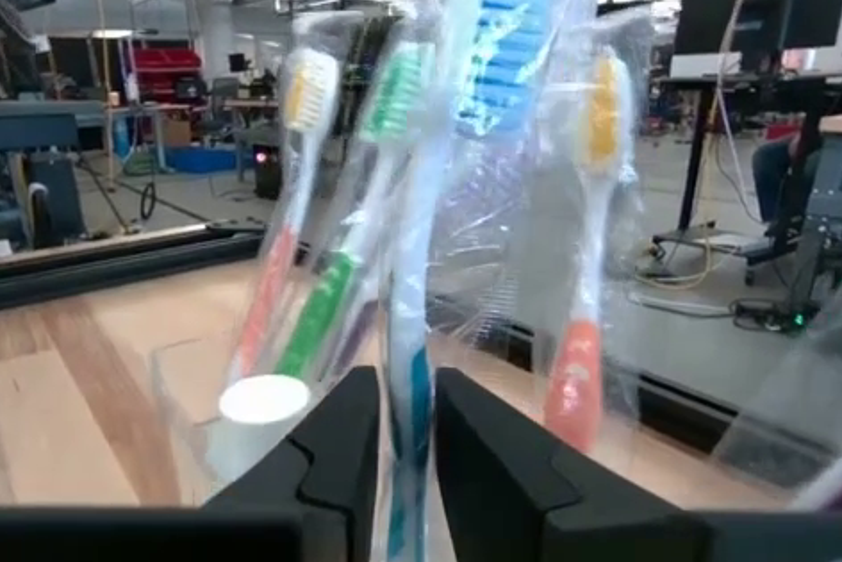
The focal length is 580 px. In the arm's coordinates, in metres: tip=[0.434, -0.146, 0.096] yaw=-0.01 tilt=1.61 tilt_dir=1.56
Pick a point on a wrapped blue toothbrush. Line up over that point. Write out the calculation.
Wrapped blue toothbrush: at (407, 354)
Where the gripper would land: (405, 389)
Error right in the image: about -0.001 m
Error up in the image: about -0.009 m (as if seen from straight overhead; perspective puts the point's pixel above the landing spot)
Image right, in the arm's axes = (cos(yaw), sin(yaw)) = (cos(-0.01), sin(-0.01)) = (1.000, -0.010)
Image up, in the arm's axes = (-sin(yaw), cos(yaw)) = (0.010, 1.000)
Move = error right * image right + error up * image up = -0.001 * (1.000, -0.010) + (-0.009) * (0.010, 1.000) = (-0.001, -0.009) m
Target = tip + move = (0.434, -0.146) + (-0.001, -0.009) = (0.433, -0.155) m
Length of the move = sqrt((-0.001)^2 + (-0.009)^2) = 0.009 m
Lined up to begin with (within 0.02 m)? 0.009 < 0.02, so yes
